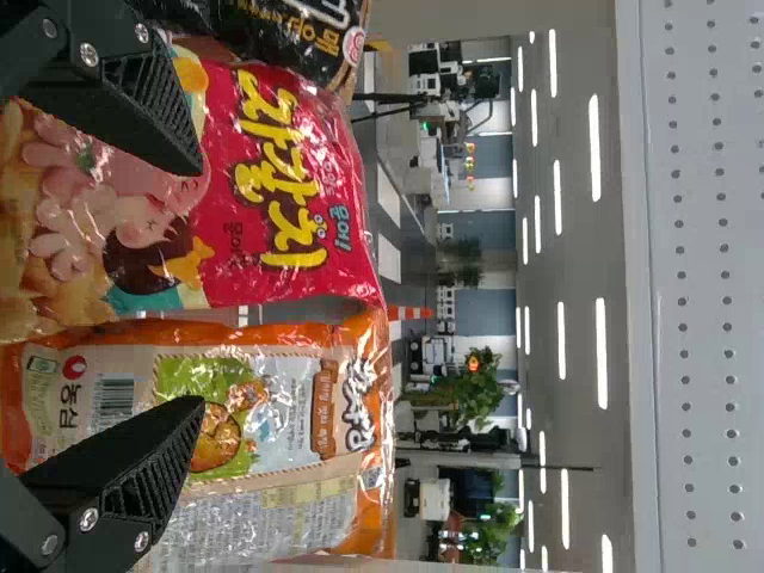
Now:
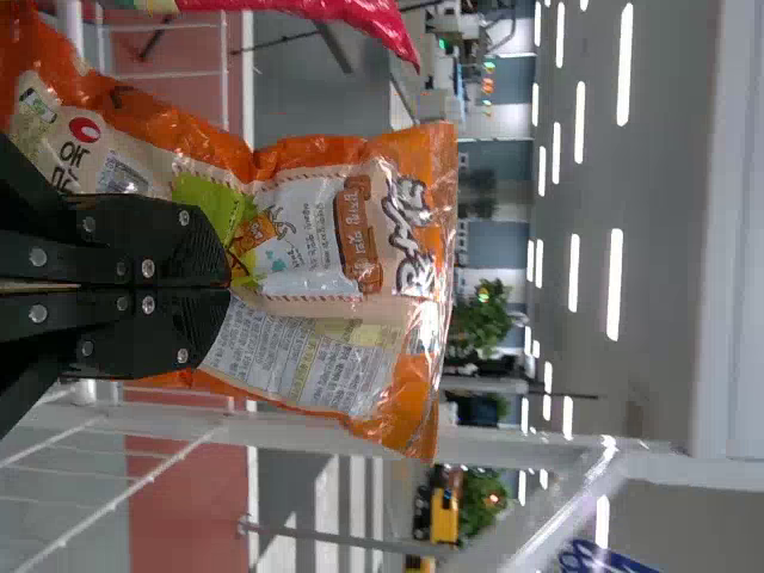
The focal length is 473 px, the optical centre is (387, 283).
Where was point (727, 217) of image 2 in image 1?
[645, 404]
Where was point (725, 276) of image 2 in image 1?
[647, 449]
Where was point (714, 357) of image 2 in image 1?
[645, 513]
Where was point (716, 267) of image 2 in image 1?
[641, 442]
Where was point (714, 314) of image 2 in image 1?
[642, 479]
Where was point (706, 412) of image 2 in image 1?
[643, 558]
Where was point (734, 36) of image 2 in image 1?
[636, 274]
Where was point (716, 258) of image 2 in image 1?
[640, 435]
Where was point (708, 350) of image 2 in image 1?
[640, 507]
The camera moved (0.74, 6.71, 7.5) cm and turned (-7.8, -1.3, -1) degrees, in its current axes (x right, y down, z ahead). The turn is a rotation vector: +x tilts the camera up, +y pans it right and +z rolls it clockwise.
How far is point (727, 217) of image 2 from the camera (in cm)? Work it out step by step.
Same point in image 1: (645, 404)
Lens distortion: small
With the camera's turn undone = (645, 404) rotated by (7.8, 1.3, 1) degrees = (651, 343)
Parallax in y = 343 − 217 = 126 px
Pixels from centre = 343 − 283 = 60 px
Depth = (focal length × move down − pixels from centre × move ahead) / parallax = (473 × 6.71 − 60 × 7.5) / 126 = (3173.83 − 450) / 126 = 2723.83 / 126 = 21.6 cm
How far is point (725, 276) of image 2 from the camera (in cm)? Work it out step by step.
Same point in image 1: (647, 449)
Lens distortion: small
With the camera's turn undone = (647, 449) rotated by (7.8, 1.3, 1) degrees = (649, 386)
Parallax in y = 386 − 276 = 110 px
Pixels from centre = 386 − 283 = 103 px
Depth = (focal length × move down − pixels from centre × move ahead) / parallax = (473 × 6.71 − 103 × 7.5) / 110 = (3173.83 − 772.5) / 110 = 2401.33 / 110 = 21.8 cm
